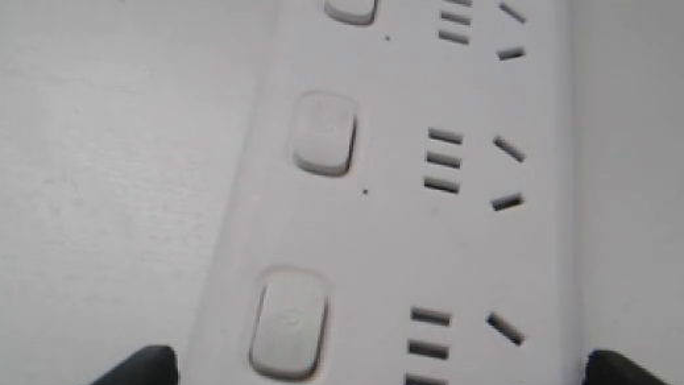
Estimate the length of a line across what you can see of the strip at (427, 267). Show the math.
Actual span ≈ 6.3 cm
Opposite edges: (211, 267), (575, 267)
Span in the image = 575 - 211 = 364 px
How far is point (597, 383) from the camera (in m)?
0.107
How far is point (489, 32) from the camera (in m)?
0.135
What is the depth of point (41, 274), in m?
0.128
